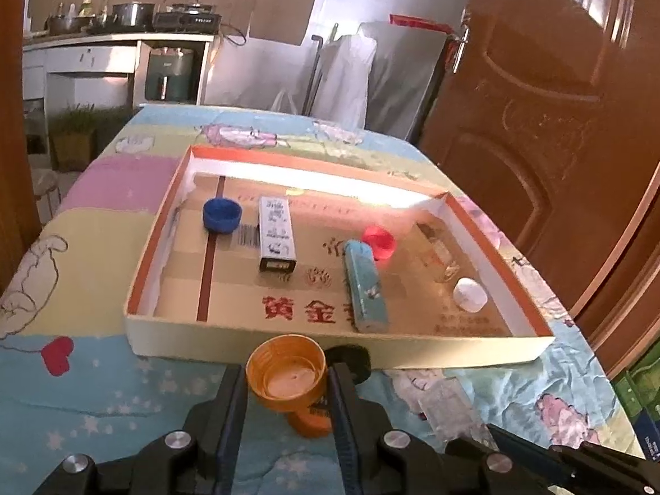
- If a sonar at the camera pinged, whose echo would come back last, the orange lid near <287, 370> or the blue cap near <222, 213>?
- The blue cap.
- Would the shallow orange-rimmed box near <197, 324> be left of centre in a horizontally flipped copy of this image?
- No.
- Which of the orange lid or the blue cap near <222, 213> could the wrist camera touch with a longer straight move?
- The blue cap.
